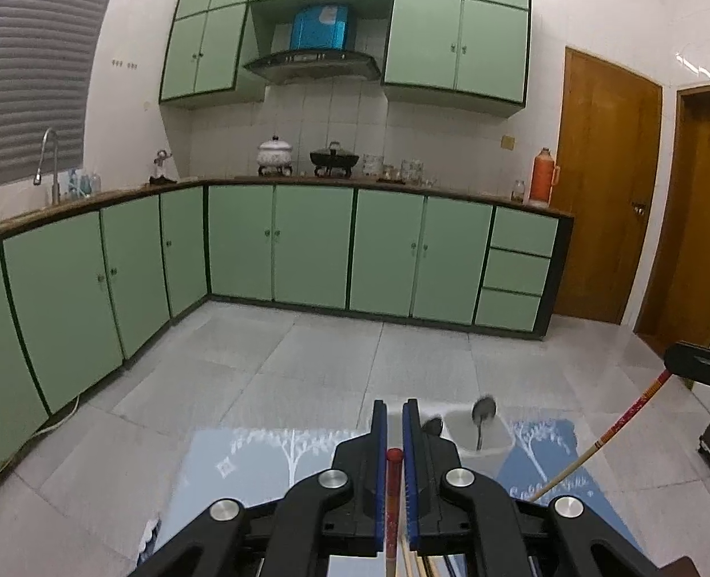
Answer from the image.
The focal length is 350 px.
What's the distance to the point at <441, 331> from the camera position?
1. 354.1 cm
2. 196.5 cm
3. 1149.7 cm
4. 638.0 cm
2.
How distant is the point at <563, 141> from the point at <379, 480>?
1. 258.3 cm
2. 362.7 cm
1.
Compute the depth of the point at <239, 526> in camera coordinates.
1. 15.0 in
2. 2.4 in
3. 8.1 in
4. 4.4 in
2.
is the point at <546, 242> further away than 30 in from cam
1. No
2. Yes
2.
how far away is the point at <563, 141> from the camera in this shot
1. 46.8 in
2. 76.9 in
2.
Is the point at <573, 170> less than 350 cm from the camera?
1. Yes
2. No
1.
